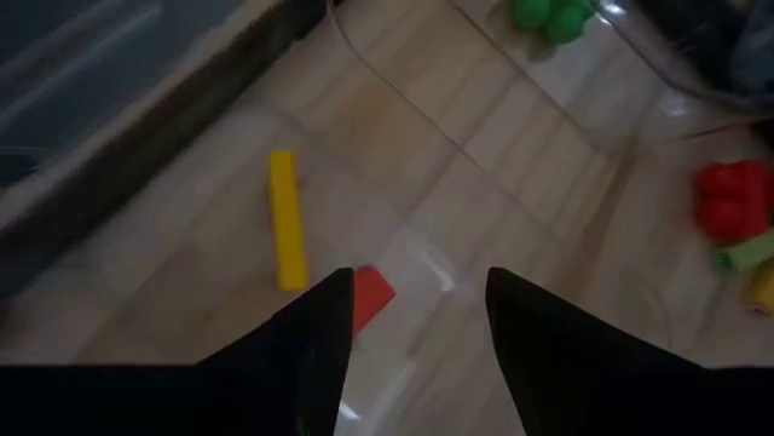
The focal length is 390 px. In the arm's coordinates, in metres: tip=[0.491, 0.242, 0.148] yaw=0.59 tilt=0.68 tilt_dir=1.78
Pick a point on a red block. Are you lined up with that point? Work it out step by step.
Red block: pixel (370, 297)
Where the gripper would land if it went straight down: (343, 311)
Gap right in the image ≈ 0.012 m
Gap up in the image ≈ 0.007 m
Image right, in the arm's axes = (cos(yaw), sin(yaw)) = (cos(0.59), sin(0.59)) = (0.831, 0.556)
Image up, in the arm's axes = (-sin(yaw), cos(yaw)) = (-0.556, 0.831)
Move = gap right × image right + gap up × image up = 0.012 × (0.831, 0.556) + 0.007 × (-0.556, 0.831) = (0.006, 0.012) m
Target = tip + move = (0.491, 0.242) + (0.006, 0.012) = (0.497, 0.254) m
Length of the move = √(0.006² + 0.012²) = 0.013 m
Lined up (within 0.02 m)? 0.013 < 0.02, so yes
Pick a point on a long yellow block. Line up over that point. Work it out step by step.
Long yellow block: pixel (284, 218)
Where the gripper would land if it went straight down: (343, 311)
Gap right in the image ≈ -0.037 m
Gap up in the image ≈ 0.047 m
Image right, in the arm's axes = (cos(yaw), sin(yaw)) = (cos(0.59), sin(0.59)) = (0.831, 0.556)
Image up, in the arm's axes = (-sin(yaw), cos(yaw)) = (-0.556, 0.831)
Move = gap right × image right + gap up × image up = -0.037 × (0.831, 0.556) + 0.047 × (-0.556, 0.831) = (-0.057, 0.018) m
Target = tip + move = (0.491, 0.242) + (-0.057, 0.018) = (0.434, 0.260) m
Length of the move = √((-0.057)² + 0.018²) = 0.060 m
Lined up before the move (within 0.02 m)? 0.060 ≥ 0.02, so no
